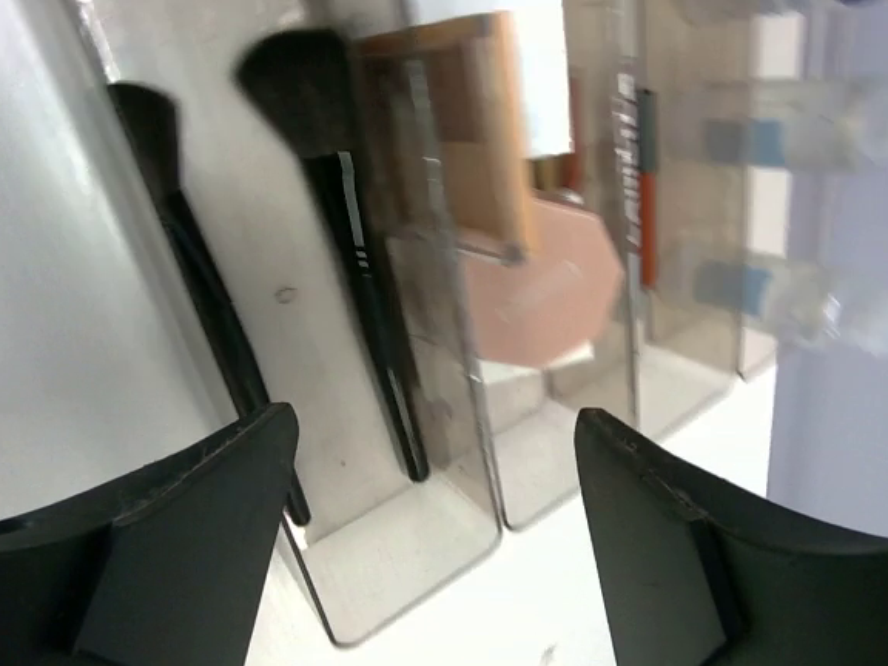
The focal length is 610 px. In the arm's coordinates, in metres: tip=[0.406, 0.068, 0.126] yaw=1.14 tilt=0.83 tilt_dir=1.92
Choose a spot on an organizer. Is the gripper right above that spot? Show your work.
Organizer: pixel (380, 578)
Spot straight below the gripper: (278, 322)
Error right in the image ≈ 0.016 m
Error up in the image ≈ -0.100 m
Image right, in the arm's axes = (cos(yaw), sin(yaw)) = (cos(1.14), sin(1.14)) = (0.418, 0.909)
Image up, in the arm's axes = (-sin(yaw), cos(yaw)) = (-0.909, 0.418)
Move = error right · image right + error up · image up = 0.016 · (0.418, 0.909) + (-0.100) · (-0.909, 0.418) = (0.098, -0.027) m
New position = tip + move = (0.406, 0.068) + (0.098, -0.027) = (0.504, 0.041) m
Length of the move = √(0.098² + (-0.027)²) = 0.102 m
Lined up (within 0.02 m)? 0.102 ≥ 0.02, so no
